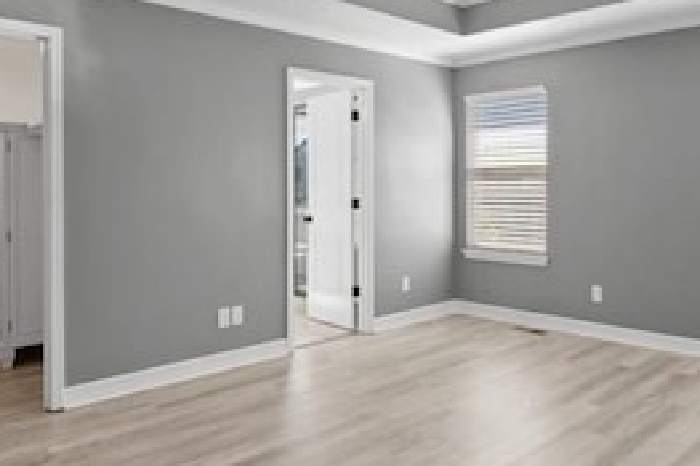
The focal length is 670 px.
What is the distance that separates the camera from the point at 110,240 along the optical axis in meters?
4.36

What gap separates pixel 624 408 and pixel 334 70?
3.31m

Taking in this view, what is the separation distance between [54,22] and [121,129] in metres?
0.69

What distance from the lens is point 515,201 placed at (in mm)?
5991

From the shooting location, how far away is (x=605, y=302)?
5.24 meters

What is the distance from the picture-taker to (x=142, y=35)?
4401mm

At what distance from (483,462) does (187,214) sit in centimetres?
257

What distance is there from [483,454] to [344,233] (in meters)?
3.11

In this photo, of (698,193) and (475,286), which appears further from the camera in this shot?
(475,286)

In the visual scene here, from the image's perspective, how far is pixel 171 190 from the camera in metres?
4.59

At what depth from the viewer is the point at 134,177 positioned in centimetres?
443

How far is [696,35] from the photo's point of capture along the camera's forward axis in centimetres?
450

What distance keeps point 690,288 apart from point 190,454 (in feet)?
11.5

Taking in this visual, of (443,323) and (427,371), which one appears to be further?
(443,323)

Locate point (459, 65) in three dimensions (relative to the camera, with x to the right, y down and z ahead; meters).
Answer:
(1.09, -1.62, 6.30)

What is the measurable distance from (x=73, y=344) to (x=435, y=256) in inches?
127

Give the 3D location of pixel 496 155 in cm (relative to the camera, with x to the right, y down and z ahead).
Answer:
(141, -73, 614)

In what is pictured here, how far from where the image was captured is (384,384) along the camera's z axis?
14.3 ft

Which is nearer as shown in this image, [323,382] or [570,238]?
[323,382]

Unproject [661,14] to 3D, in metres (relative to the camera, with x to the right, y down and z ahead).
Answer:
(2.25, -1.56, 4.45)

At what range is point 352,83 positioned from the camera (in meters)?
5.58

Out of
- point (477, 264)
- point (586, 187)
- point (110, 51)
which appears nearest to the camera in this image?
point (110, 51)

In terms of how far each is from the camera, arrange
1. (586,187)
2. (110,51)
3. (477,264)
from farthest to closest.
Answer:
(477,264) → (586,187) → (110,51)
